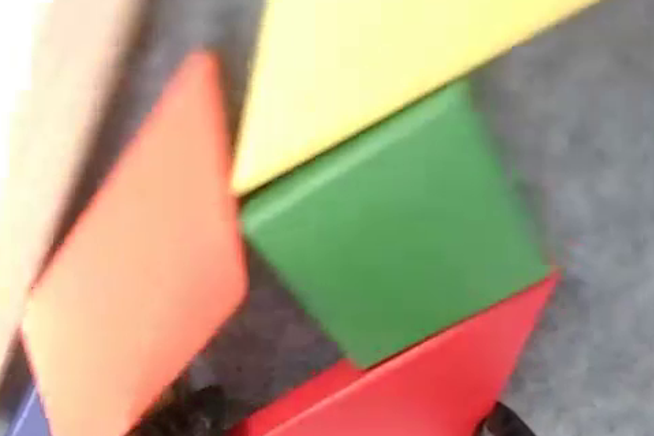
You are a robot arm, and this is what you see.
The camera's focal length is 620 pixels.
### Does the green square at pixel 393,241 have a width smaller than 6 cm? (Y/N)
Y

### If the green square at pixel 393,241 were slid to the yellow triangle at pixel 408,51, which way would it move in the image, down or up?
up

